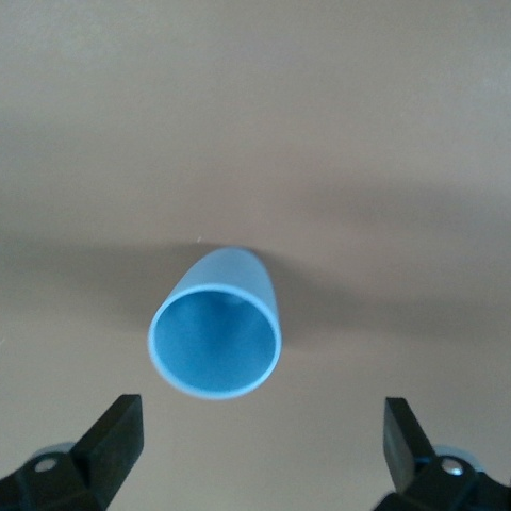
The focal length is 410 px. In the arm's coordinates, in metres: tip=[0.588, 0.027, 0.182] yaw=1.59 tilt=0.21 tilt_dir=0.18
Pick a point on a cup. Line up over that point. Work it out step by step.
Cup: pixel (214, 338)
Going straight down, the gripper lands at: (269, 310)
Offset right in the picture ≈ -0.044 m
Offset up in the picture ≈ -0.048 m
Picture right, in the arm's axes = (cos(yaw), sin(yaw)) = (cos(1.59), sin(1.59)) = (-0.019, 1.000)
Picture up, in the arm's axes = (-sin(yaw), cos(yaw)) = (-1.000, -0.019)
Move = offset right × picture right + offset up × picture up = -0.044 × (-0.019, 1.000) + (-0.048) × (-1.000, -0.019) = (0.049, -0.043) m
Goal = tip + move = (0.588, 0.027) + (0.049, -0.043) = (0.637, -0.016) m
Distance to move = √(0.049² + (-0.043)²) = 0.065 m
Lined up to begin with (within 0.02 m)? 0.065 ≥ 0.02, so no
